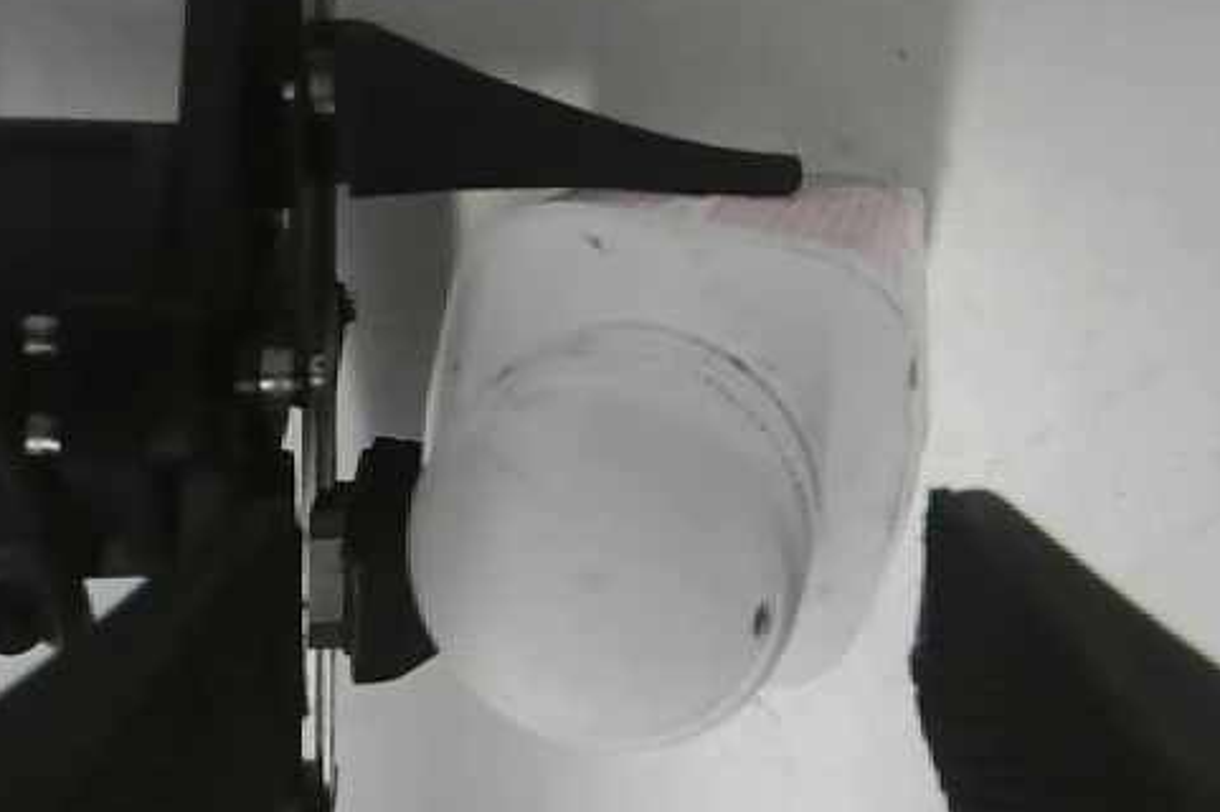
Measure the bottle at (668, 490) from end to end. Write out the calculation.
Physical span ≈ 5.9 cm
Endpoints: (668, 199), (668, 742)
Apparent span = 742 − 199 = 543 px
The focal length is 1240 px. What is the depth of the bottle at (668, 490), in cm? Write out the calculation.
Depth = focal length × physical span / apparent span = 1240 × 5.9 / 543 = 13.5 cm
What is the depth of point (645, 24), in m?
0.224
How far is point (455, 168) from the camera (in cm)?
16.7
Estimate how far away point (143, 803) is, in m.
0.084
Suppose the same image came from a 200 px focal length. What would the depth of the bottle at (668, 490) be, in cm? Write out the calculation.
Depth = focal length × physical span / apparent span = 200 × 5.9 / 543 = 2.2 cm
